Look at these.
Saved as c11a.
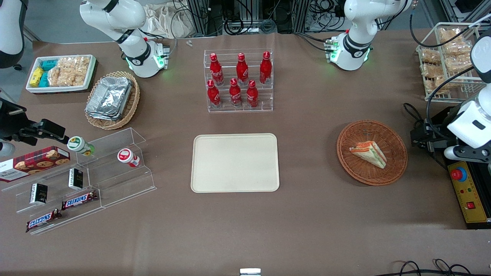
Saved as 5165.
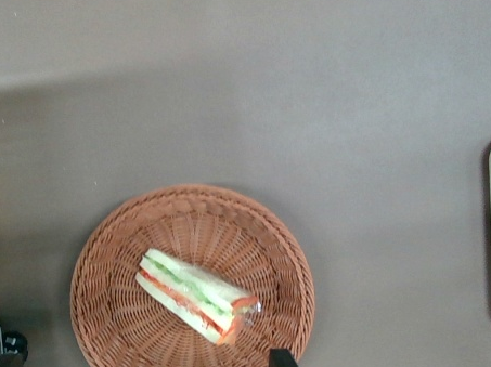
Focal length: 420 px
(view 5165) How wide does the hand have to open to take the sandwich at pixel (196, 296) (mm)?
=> 59
